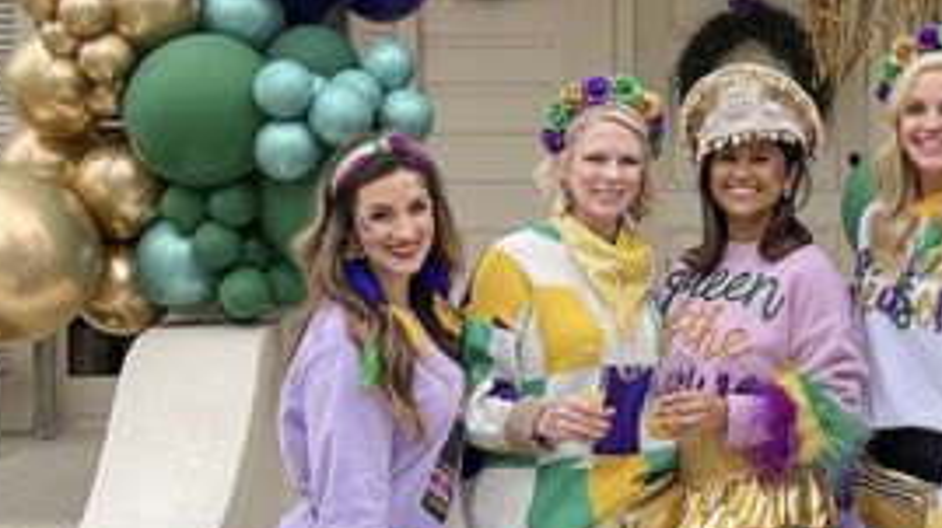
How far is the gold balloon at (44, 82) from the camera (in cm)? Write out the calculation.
Endpoints: (19, 42), (78, 139)
Physical size ≈ 23.6 cm
Apparent size = √((78 − 19)² + (139 − 42)²) = 114 px
Focal length ≈ 1880 px
Distance = focal length × physical size ÷ apparent size = 1880 × 23.6 ÷ 114 = 389.2 cm
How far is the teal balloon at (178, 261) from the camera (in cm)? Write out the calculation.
Endpoints: (168, 222), (168, 312)
Physical size ≈ 18.9 cm
Apparent size = 312 − 222 = 90 px
Distance = focal length × physical size ÷ apparent size = 1880 × 18.9 ÷ 90 = 394.8 cm
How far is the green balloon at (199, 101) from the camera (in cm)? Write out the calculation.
Endpoints: (196, 32), (196, 189)
Physical size ≈ 31.2 cm
Apparent size = 189 − 32 = 157 px
Distance = focal length × physical size ÷ apparent size = 1880 × 31.2 ÷ 157 = 373.6 cm
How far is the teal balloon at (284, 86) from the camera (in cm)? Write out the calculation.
Endpoints: (252, 89), (315, 89)
Physical size ≈ 12.6 cm
Apparent size = 315 − 252 = 63 px
Distance = focal length × physical size ÷ apparent size = 1880 × 12.6 ÷ 63 = 376.0 cm
